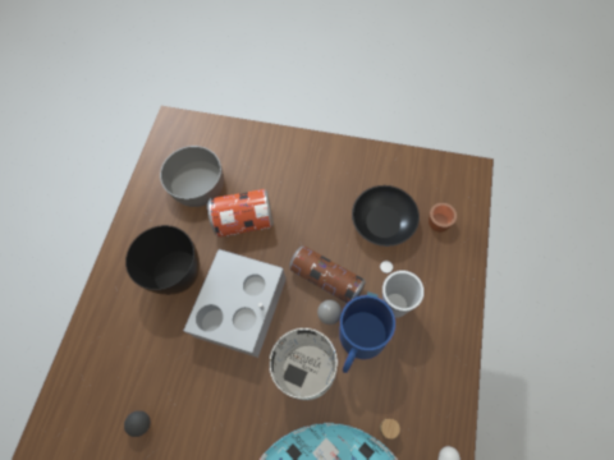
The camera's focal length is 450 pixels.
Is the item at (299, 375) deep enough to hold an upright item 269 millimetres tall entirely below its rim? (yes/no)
No.
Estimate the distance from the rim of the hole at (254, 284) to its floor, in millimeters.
15
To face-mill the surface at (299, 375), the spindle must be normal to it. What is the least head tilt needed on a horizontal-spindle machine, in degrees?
90
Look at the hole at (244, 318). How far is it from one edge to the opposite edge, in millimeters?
40
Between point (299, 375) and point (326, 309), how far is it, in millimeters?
120
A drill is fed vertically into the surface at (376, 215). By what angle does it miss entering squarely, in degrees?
1
